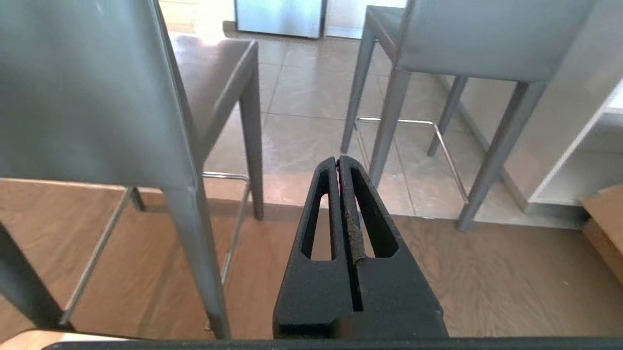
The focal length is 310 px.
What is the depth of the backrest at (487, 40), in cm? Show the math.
Real span ≈ 36.6 cm
Endpoints: (402, 40), (572, 40)
Apparent span = 572 − 402 = 170 px
Depth = focal length × real span / apparent span = 310 × 36.6 / 170 = 66.7 cm
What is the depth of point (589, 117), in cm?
84.8
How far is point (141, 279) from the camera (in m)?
0.846
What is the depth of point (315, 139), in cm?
141.8
